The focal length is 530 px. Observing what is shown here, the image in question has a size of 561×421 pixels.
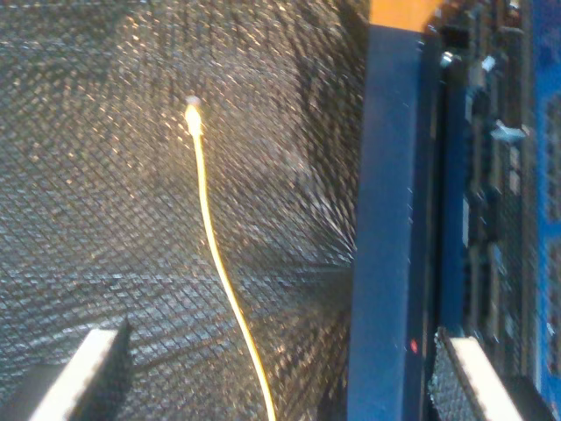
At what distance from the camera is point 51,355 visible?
0.47 m

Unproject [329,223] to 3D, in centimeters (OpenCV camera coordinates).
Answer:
(4.3, 1.5, 54.7)

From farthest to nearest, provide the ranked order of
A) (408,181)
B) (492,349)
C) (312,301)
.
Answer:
(408,181), (312,301), (492,349)

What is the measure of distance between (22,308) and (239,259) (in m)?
0.20

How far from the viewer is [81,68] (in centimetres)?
51.1

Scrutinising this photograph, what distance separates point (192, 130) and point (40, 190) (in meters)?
0.15

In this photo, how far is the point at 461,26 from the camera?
1.987 ft

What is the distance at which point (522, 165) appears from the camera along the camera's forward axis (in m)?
0.40

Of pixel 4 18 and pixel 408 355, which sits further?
pixel 408 355

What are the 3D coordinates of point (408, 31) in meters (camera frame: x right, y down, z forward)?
(0.145, -0.211, 0.640)

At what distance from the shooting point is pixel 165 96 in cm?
52.6

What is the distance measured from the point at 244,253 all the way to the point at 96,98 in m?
0.20

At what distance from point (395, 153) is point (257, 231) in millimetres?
196

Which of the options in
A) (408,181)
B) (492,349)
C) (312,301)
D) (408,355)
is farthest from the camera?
(408,181)

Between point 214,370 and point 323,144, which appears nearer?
point 214,370

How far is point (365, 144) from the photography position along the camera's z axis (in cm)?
60.7

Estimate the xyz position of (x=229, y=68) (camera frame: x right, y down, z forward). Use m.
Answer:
(-0.058, -0.140, 0.539)

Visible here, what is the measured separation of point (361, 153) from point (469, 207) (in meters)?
0.14

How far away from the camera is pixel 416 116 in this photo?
62.3cm

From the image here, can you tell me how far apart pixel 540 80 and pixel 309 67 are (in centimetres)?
23.7

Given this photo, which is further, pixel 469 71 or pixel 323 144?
pixel 323 144

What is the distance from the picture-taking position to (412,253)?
0.59 metres

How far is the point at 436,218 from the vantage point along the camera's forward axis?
0.58 m
